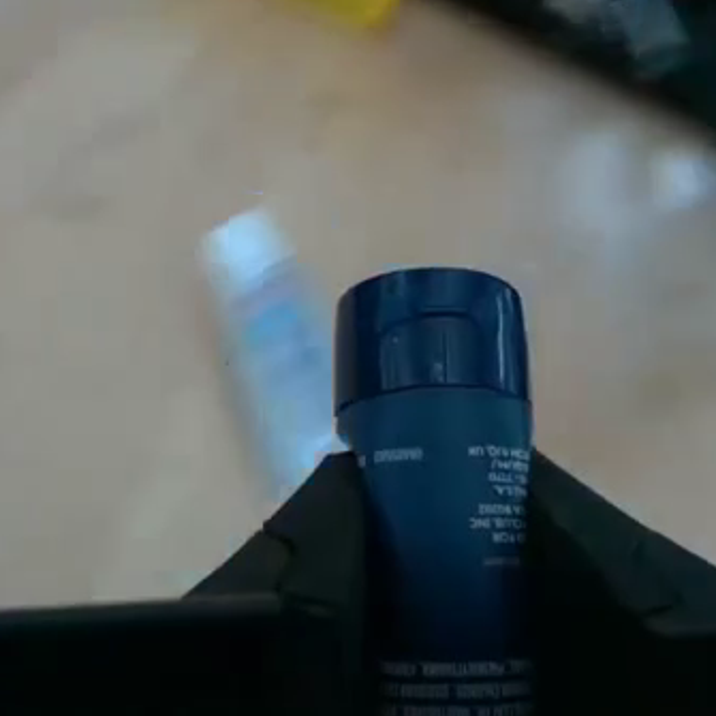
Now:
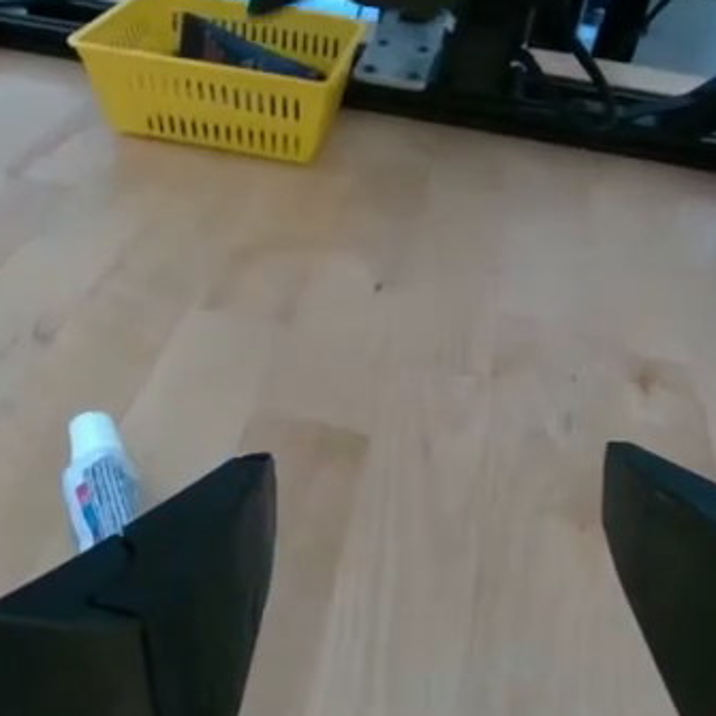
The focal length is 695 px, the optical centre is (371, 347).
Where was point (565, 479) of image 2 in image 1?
[660, 352]
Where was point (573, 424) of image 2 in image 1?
[657, 308]
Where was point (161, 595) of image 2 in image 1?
on the gripper
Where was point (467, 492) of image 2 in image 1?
[588, 349]
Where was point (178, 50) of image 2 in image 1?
out of view
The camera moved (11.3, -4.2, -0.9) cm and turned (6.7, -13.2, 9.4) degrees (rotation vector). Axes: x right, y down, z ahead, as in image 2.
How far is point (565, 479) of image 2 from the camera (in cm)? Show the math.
Same point in image 1: (660, 352)
Lens distortion: small
Without the rotation = (660, 352) rotated by (-6.7, 13.2, -9.4) degrees = (876, 371)
Disparity in x = 876 - 565 = 311 px
Pixels from centre = 876 - 371 = 505 px
Depth = (focal length * move right - pixels from centre * move ahead) / disparity = (695 * 11.3 - 505 * (-0.9)) / 311 = (7853.5 - (-454.5)) / 311 = 8308 / 311 = 26.7 cm
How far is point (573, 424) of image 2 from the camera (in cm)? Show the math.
Same point in image 1: (657, 308)
Lens distortion: small
Without the rotation = (657, 308) rotated by (-6.7, 13.2, -9.4) degrees = (860, 323)
Disparity in x = 860 - 573 = 287 px
Pixels from centre = 860 - 371 = 489 px
Depth = (focal length * move right - pixels from centre * move ahead) / disparity = (695 * 11.3 - 489 * (-0.9)) / 287 = (7853.5 - (-440.1)) / 287 = 8293.6 / 287 = 28.9 cm
